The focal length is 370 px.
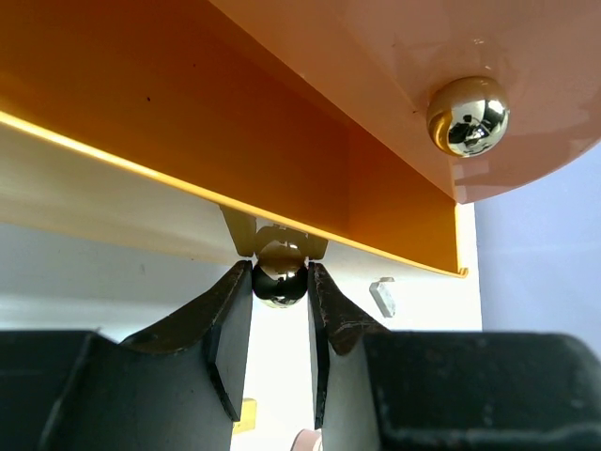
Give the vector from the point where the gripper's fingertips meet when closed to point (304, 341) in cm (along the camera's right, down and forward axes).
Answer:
(1.6, 9.2, 20.9)

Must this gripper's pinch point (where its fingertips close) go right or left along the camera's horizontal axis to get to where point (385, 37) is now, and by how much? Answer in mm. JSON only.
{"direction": "right", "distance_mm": 30}

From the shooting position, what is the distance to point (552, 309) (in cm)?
75.3

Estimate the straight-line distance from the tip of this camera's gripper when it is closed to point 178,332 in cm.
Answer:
7.4

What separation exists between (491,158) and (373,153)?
103mm

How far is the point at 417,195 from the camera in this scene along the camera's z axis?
0.740 ft

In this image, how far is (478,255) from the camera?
0.870 meters

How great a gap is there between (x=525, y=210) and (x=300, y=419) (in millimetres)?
744

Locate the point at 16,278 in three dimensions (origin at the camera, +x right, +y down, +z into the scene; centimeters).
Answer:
(-14.7, 2.6, 19.3)

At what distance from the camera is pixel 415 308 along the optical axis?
1.816ft

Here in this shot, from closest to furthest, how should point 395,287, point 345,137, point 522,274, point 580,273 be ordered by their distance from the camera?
point 345,137
point 395,287
point 580,273
point 522,274

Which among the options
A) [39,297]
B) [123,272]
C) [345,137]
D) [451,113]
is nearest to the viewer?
[451,113]

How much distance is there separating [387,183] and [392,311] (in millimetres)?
289

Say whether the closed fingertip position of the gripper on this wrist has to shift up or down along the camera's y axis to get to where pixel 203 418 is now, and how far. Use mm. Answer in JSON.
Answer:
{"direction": "down", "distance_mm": 27}

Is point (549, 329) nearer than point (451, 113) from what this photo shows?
No

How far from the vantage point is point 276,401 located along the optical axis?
321 millimetres

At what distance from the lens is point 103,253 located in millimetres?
228

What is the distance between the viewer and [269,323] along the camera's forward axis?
1.070 ft

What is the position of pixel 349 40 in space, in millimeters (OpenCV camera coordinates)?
(15, -51, 98)

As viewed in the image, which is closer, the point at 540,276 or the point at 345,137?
the point at 345,137

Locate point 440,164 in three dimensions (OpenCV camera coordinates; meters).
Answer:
(0.066, -0.029, 0.164)

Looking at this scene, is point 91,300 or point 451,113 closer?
point 451,113

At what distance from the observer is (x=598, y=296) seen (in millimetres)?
712

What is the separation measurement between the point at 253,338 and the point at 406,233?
15.9 cm

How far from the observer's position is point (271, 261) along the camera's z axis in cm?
13.7

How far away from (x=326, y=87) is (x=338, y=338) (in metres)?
0.079

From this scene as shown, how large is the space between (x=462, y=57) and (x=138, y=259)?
21.8cm
